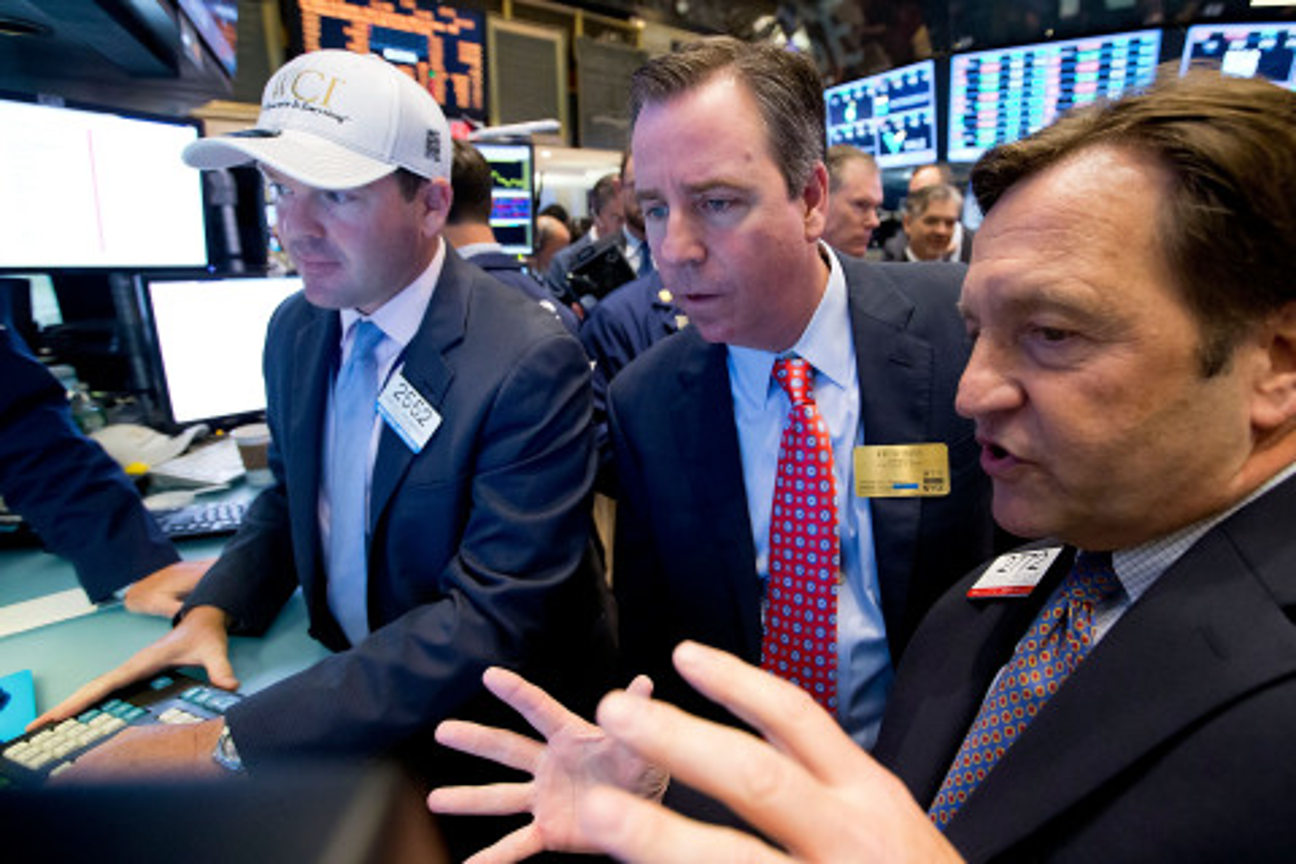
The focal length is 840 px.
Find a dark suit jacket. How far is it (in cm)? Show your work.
Location: (427, 527)
Edges: (330, 754), (519, 295)
Span in the image = sqrt((519 - 330)^2 + (754 - 295)^2) = 496 px
Actual span: about 54.0 cm
Distance from the camera = focal length * actual span / span in the image = 840 * 54.0 / 496 = 91.5 cm
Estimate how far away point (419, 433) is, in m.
0.910
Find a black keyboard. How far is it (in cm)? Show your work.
Location: (201, 519)
Edges: (157, 522), (247, 511)
Span in the image = sqrt((247 - 157)^2 + (522 - 511)^2) = 91 px
Actual span: about 13.1 cm
Distance from the camera = focal length * actual span / span in the image = 840 * 13.1 / 91 = 120.9 cm
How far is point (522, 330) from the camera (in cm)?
95.1
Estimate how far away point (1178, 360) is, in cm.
55.2
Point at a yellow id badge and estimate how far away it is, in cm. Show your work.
Location: (903, 471)
Edges: (857, 471), (949, 468)
Span in the image = sqrt((949 - 857)^2 + (471 - 468)^2) = 92 px
Actual span: about 10.0 cm
Distance from the camera = focal length * actual span / span in the image = 840 * 10.0 / 92 = 91.3 cm
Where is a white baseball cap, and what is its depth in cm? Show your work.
Location: (338, 125)
Edges: (184, 149), (444, 117)
Span in the image = sqrt((444 - 184)^2 + (149 - 117)^2) = 262 px
Actual span: about 29.6 cm
Distance from the camera = focal length * actual span / span in the image = 840 * 29.6 / 262 = 94.9 cm
